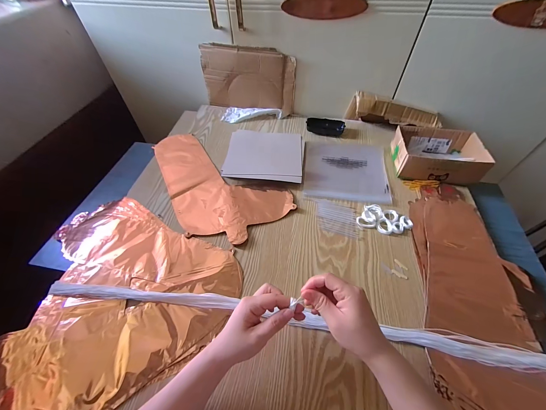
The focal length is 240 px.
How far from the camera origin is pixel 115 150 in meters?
1.06

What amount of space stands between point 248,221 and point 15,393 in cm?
43.0

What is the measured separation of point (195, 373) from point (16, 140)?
3.126 feet

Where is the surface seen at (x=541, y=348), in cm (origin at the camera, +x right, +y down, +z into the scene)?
(41.7, 22.3, 36.6)

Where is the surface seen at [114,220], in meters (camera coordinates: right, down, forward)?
(-0.349, 0.035, 0.521)

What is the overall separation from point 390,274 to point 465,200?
0.894 feet

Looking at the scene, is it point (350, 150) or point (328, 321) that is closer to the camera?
point (328, 321)

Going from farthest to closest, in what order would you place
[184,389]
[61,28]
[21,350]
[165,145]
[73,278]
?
1. [61,28]
2. [165,145]
3. [73,278]
4. [21,350]
5. [184,389]

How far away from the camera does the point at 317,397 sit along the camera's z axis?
0.33 metres

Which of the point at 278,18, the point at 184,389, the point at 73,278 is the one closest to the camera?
the point at 184,389

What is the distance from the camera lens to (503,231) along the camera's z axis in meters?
0.52

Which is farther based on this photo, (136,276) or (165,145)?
(165,145)

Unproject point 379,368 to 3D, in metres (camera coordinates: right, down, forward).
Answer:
(0.120, 0.184, 0.266)

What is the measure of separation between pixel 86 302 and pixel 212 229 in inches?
9.55

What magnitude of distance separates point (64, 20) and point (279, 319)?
1.24 meters

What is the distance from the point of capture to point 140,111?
98.8 centimetres

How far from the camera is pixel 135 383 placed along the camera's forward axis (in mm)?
344

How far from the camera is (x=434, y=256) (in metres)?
0.45

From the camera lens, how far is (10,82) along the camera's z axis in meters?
0.72

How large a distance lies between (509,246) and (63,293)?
890 millimetres

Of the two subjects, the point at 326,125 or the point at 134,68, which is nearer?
the point at 326,125

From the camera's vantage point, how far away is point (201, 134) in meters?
0.71

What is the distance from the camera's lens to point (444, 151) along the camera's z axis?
623 mm
